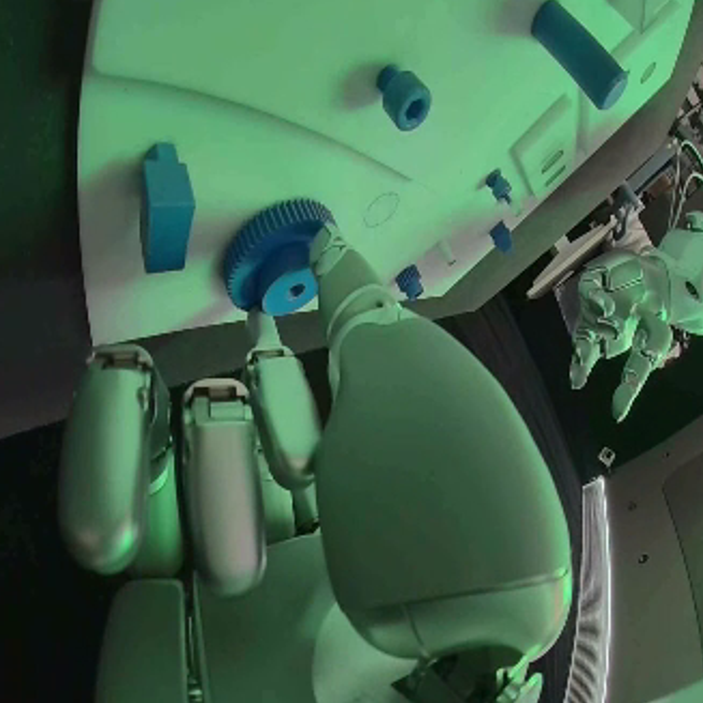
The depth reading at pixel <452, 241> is 25cm.
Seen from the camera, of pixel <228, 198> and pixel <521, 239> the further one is pixel <521, 239>.
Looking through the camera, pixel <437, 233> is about 22cm away.
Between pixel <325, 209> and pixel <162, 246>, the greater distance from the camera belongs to pixel <325, 209>.
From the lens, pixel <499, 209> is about 25cm away.
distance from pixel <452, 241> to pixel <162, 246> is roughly 24cm
